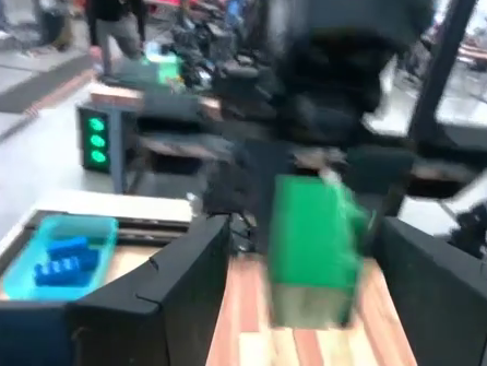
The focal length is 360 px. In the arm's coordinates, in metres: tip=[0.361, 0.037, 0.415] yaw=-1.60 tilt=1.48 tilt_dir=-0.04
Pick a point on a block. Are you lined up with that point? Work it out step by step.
Block: pixel (316, 250)
Where the gripper would land, going straight down: (311, 234)
Offset right in the picture: about -0.001 m
Offset up in the picture: about -0.014 m
Picture right, in the arm's axes = (cos(yaw), sin(yaw)) = (cos(-1.60), sin(-1.60)) = (-0.029, -1.000)
Picture up, in the arm's axes = (-sin(yaw), cos(yaw)) = (1.000, -0.029)
Move = offset right * picture right + offset up * picture up = -0.001 * (-0.029, -1.000) + (-0.014) * (1.000, -0.029) = (-0.014, 0.001) m
Goal = tip + move = (0.361, 0.037) + (-0.014, 0.001) = (0.347, 0.038) m
Length of the move = sqrt((-0.014)^2 + 0.001^2) = 0.014 m
Lined up (within 0.02 m)? 0.014 < 0.02, so yes
